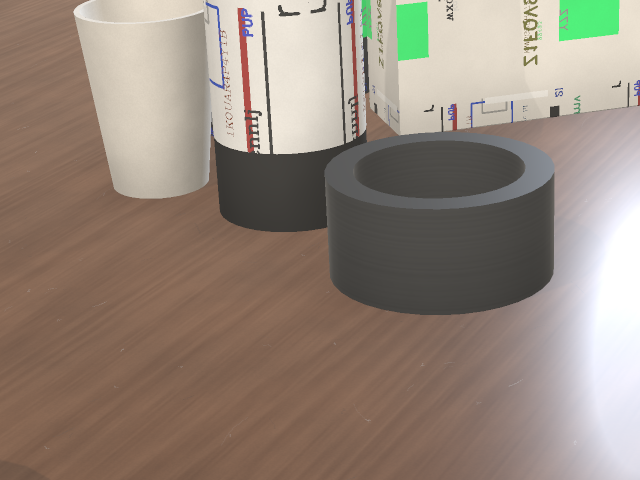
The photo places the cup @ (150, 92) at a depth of 781 millimetres.
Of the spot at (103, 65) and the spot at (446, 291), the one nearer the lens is the spot at (446, 291).
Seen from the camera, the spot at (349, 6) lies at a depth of 733 millimetres.
